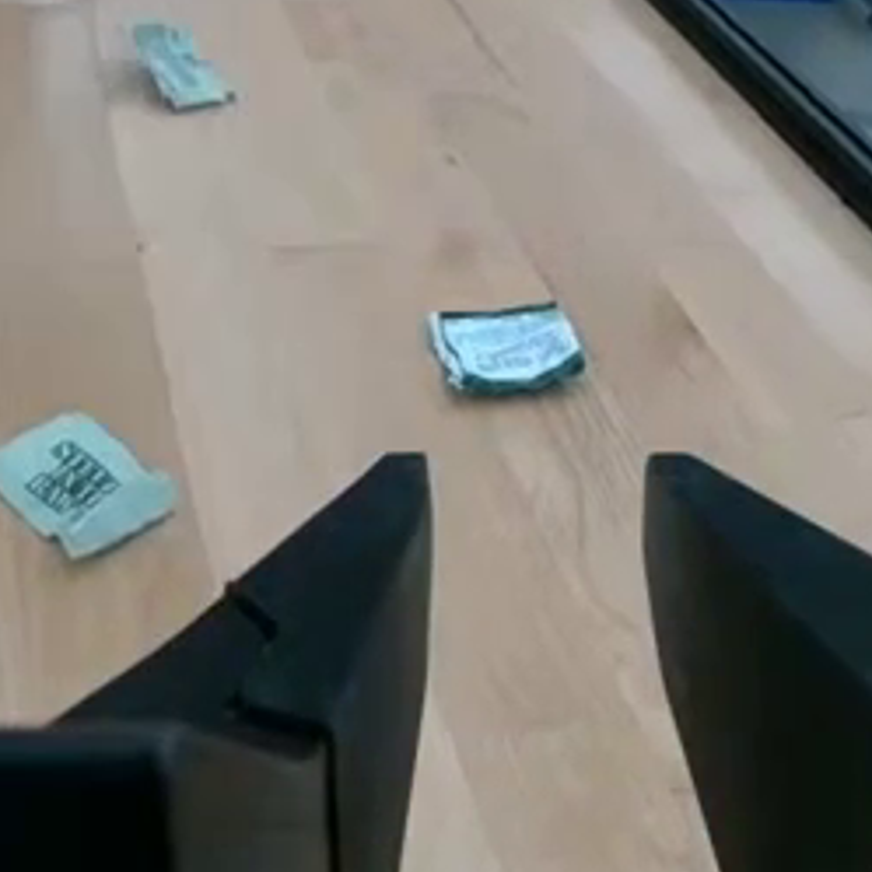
Question: Assess: is the pale green paper packet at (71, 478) narrow enough for a finger spread of 0.54 inches?
A. Yes
B. No
Answer: B. No

Question: Picture the camera frozen in place: which way must the pale green paper packet move to reach the horizontal centre of the image?
A. left
B. right
Answer: B. right

